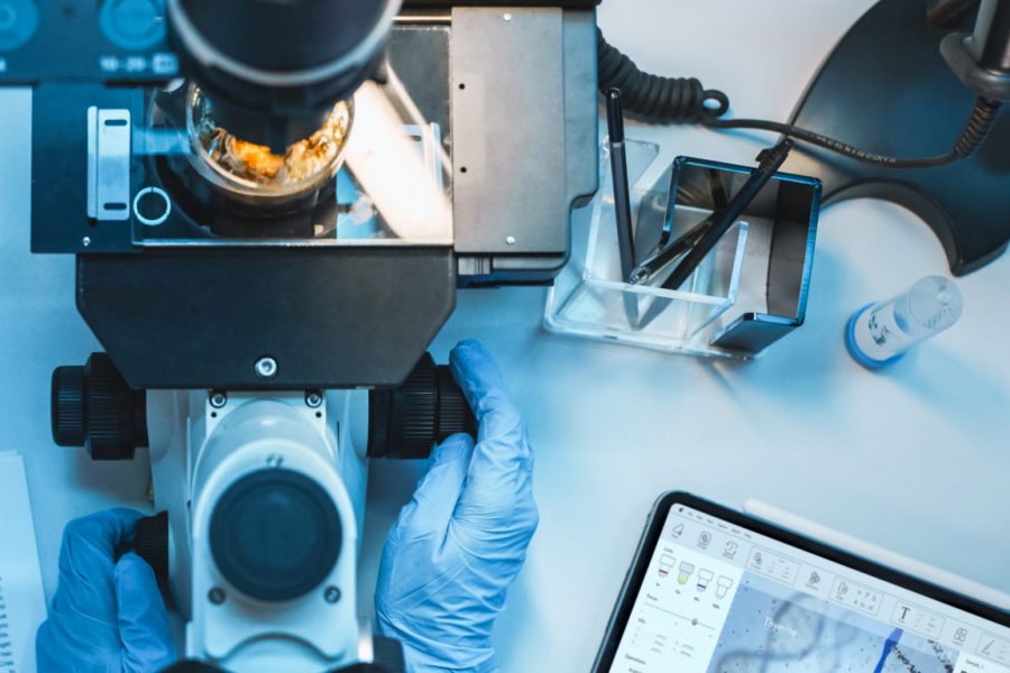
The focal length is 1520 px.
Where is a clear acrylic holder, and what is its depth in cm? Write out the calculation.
Position in the image: (643, 303)
Edge pixels: (571, 260), (733, 301)
Size in the image = sqrt((733 - 571)^2 + (301 - 260)^2) = 167 px
Real size: about 8.3 cm
Depth = focal length * real size / size in the image = 1520 * 8.3 / 167 = 75.5 cm
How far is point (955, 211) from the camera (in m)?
0.766
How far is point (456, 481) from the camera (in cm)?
72.6
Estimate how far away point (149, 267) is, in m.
0.612
